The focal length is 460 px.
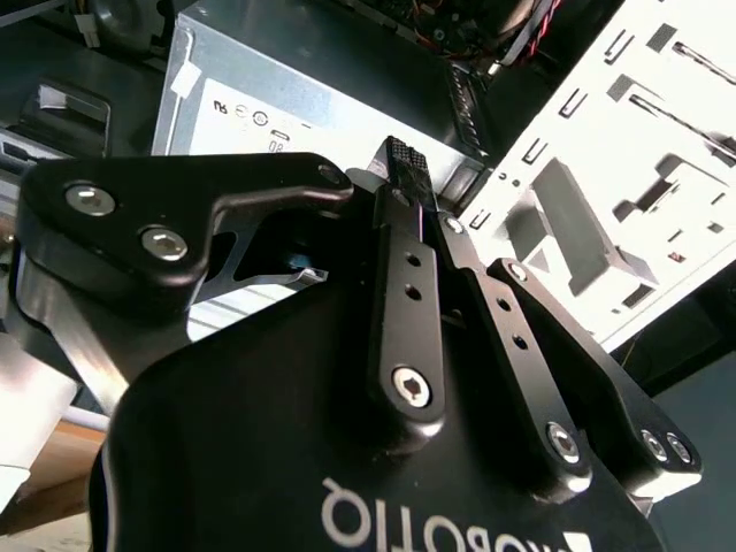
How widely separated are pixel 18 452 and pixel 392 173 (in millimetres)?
400

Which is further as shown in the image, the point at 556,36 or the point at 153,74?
the point at 153,74

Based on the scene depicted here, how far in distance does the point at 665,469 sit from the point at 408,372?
5.7 centimetres

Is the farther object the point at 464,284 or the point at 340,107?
the point at 340,107

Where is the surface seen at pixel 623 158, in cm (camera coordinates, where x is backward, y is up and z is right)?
(-35.8, 9.2, 20.5)

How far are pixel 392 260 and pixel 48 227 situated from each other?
0.060m

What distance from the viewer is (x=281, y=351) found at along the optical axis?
7.4 cm

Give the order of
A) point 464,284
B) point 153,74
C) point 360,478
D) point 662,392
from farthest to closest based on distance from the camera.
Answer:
point 662,392, point 153,74, point 464,284, point 360,478

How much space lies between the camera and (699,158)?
354mm

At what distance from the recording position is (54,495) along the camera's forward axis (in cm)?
102.7

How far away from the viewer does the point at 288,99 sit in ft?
0.621

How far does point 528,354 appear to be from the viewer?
92 mm

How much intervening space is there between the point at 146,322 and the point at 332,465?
3.9cm

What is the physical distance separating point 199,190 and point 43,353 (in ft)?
0.146

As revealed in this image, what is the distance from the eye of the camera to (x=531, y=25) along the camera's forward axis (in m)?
0.166

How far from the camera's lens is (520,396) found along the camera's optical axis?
0.259ft

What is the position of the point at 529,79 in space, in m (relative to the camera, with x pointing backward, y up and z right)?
(-0.213, 0.091, 0.077)

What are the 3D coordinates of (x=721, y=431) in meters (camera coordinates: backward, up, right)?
(-1.541, -0.538, 1.219)

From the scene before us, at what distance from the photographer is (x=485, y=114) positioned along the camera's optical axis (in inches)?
10.13

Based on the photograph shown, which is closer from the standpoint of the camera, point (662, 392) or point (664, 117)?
point (664, 117)

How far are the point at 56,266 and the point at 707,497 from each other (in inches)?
80.39

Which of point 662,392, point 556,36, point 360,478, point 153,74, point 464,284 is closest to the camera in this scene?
point 360,478

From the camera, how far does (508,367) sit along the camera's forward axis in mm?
85
